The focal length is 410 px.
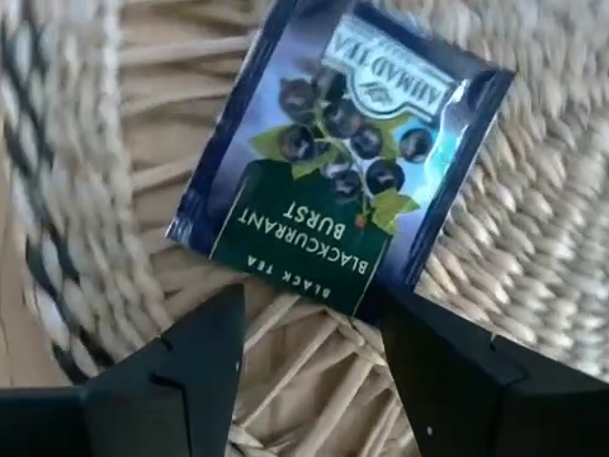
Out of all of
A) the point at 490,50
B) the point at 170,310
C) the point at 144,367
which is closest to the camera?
the point at 144,367

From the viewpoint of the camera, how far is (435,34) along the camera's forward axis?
0.12 meters

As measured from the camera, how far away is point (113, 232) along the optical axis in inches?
3.80

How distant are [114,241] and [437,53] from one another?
91mm

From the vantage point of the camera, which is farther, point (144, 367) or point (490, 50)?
point (490, 50)

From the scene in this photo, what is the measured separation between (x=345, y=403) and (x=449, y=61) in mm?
90

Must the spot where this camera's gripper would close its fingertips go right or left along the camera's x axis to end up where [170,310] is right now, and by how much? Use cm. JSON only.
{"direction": "left", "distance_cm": 3.6}

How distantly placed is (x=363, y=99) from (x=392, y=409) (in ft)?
0.26

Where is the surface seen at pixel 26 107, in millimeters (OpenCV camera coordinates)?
(-67, -29, 96)

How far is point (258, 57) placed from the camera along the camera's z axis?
0.10 meters

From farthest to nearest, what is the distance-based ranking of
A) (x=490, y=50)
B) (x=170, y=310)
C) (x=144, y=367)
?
(x=490, y=50), (x=170, y=310), (x=144, y=367)

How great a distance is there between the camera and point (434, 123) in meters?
0.11

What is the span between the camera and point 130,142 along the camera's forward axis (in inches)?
3.95

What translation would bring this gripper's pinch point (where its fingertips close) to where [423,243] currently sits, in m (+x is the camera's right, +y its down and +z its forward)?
(0.026, -0.016, 0.000)

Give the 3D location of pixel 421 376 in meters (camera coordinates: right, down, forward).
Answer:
(0.024, 0.030, 0.086)

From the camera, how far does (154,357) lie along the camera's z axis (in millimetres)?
66

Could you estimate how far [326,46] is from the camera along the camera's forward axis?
3.90 inches

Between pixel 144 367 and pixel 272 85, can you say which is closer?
pixel 144 367

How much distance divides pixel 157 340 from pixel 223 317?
0.01 meters

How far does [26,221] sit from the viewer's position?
9.3 centimetres

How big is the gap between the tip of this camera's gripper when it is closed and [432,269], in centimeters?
3.0

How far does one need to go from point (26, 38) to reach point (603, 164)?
6.30 inches

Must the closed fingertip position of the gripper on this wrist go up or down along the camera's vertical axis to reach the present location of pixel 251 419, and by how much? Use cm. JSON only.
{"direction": "down", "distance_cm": 2.7}

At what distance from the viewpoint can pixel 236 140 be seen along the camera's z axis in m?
0.10

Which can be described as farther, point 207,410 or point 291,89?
point 291,89

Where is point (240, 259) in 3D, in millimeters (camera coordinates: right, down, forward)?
(-15, 7, 99)

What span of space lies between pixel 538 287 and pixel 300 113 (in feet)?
0.27
